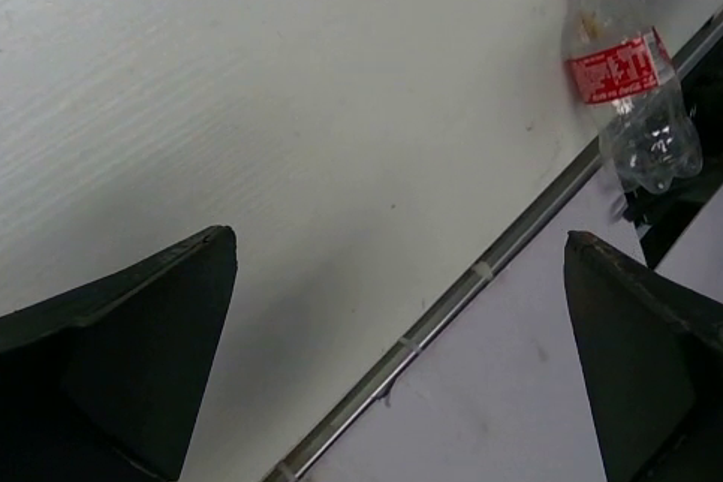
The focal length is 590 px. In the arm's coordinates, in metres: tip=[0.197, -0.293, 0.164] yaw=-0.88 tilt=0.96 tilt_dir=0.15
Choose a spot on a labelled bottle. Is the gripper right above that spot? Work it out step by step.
Labelled bottle: pixel (617, 60)
Going straight down, the gripper lands at: (219, 183)
Error right in the picture ≈ 0.222 m
Error up in the picture ≈ 0.063 m
Picture right, in the arm's axes = (cos(yaw), sin(yaw)) = (cos(-0.88), sin(-0.88)) = (0.637, -0.771)
Picture up, in the arm's axes = (-sin(yaw), cos(yaw)) = (0.771, 0.637)
Move = error right * picture right + error up * picture up = 0.222 * (0.637, -0.771) + 0.063 * (0.771, 0.637) = (0.190, -0.131) m
Target = tip + move = (0.197, -0.293) + (0.190, -0.131) = (0.387, -0.424) m
Distance to move = sqrt(0.190^2 + (-0.131)^2) = 0.231 m
Lined up (within 0.02 m)? 0.231 >= 0.02, so no
